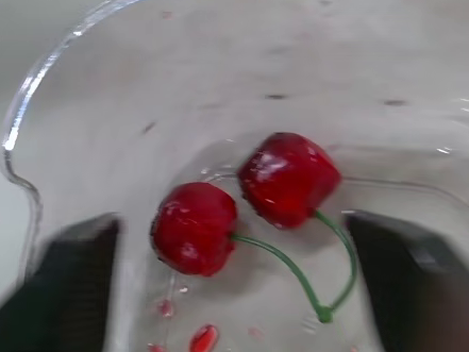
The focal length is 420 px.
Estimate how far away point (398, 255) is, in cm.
7.9
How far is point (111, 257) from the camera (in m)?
0.098
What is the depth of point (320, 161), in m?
0.130
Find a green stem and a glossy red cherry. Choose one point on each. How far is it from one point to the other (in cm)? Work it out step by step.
Green stem: pixel (325, 313), depth ≈ 13.1 cm
Glossy red cherry: pixel (289, 174), depth ≈ 12.9 cm
Gap across the image ≈ 4.5 cm
Depth gap = 13.1 - 12.9 = 0.2 cm
Total distance = sqrt(gap across the image^2 + depth gap^2) = sqrt(4.5^2 + 0.2^2) = 4.5 cm
